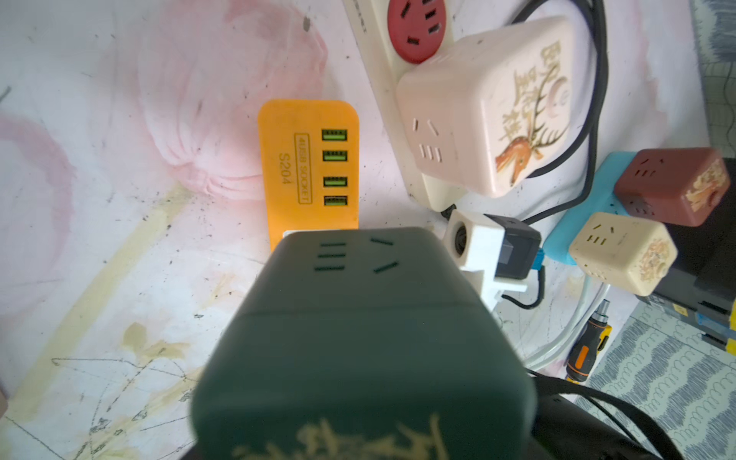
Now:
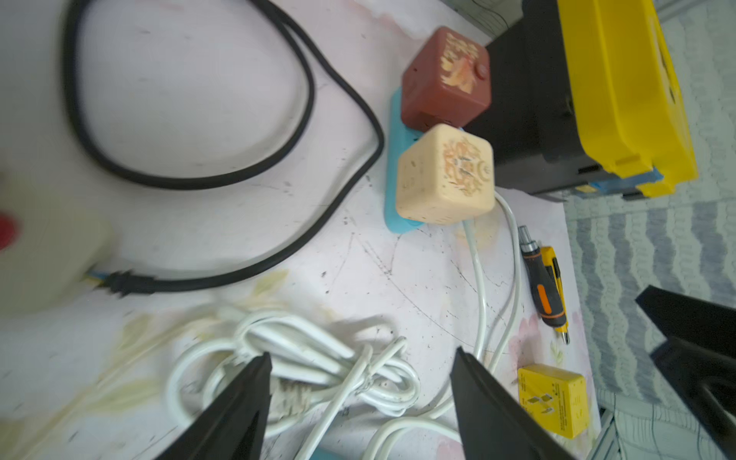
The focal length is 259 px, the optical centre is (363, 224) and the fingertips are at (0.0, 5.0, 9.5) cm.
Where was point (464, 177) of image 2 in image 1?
[648, 267]
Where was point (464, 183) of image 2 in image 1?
[646, 271]
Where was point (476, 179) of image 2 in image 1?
[653, 272]
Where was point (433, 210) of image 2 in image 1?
[607, 271]
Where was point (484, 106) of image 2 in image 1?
[694, 225]
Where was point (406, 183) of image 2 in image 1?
[594, 237]
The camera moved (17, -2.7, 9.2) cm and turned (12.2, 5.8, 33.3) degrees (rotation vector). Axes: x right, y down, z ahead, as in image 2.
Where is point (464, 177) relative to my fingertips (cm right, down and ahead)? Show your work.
Match in image 1: (648, 267)
Lens distortion: small
With the camera's turn undone = (648, 267) rotated by (-12.2, -5.8, -33.3) degrees = (589, 172)
Parallax in x = 589 - 464 = 125 px
Pixels from centre = 589 - 363 = 226 px
Depth = (focal length · move right - pixels from centre · move ahead) / parallax = (259 · 17 - 226 · 9.2) / 125 = (4403 - 2079.2) / 125 = 2323.8 / 125 = 18.6 cm
Right of the camera ≈ 7.3 cm
Down from the camera ≈ -3.2 cm
Offset = (right, down, depth) - fingertips = (7.3, -3.2, 18.6) - (0.0, 5.0, 9.5) = (7.3, -8.2, 9.1) cm
Would the fingertips close on that exact spot? no
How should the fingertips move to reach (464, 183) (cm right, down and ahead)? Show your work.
Match in image 1: (646, 271)
Lens distortion: small
With the camera's turn undone = (646, 271) rotated by (-12.2, -5.8, -33.3) degrees = (590, 176)
Parallax in x = 590 - 464 = 126 px
Pixels from centre = 590 - 363 = 227 px
Depth = (focal length · move right - pixels from centre · move ahead) / parallax = (259 · 17 - 227 · 9.2) / 126 = (4403 - 2088.4) / 126 = 2314.6 / 126 = 18.4 cm
Right of the camera ≈ 7.2 cm
Down from the camera ≈ -2.7 cm
Offset = (right, down, depth) - fingertips = (7.2, -2.7, 18.4) - (0.0, 5.0, 9.5) = (7.2, -7.7, 8.9) cm
Would the fingertips close on that exact spot? no
